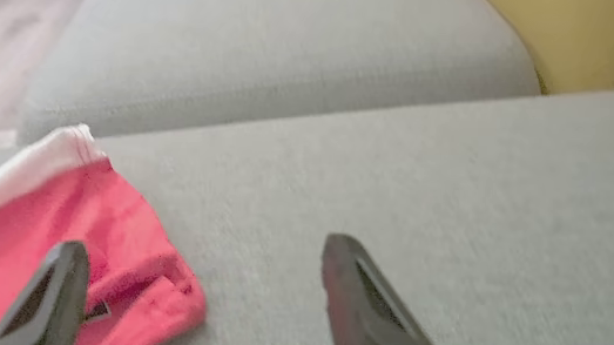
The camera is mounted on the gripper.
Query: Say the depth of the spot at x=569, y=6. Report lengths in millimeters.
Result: 627 mm
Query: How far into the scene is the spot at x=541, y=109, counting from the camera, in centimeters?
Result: 43.8 cm
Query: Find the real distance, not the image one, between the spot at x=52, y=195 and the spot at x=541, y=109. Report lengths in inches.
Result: 13.1 in
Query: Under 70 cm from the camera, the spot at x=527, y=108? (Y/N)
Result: Y
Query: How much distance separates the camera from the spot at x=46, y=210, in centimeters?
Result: 31.5 cm
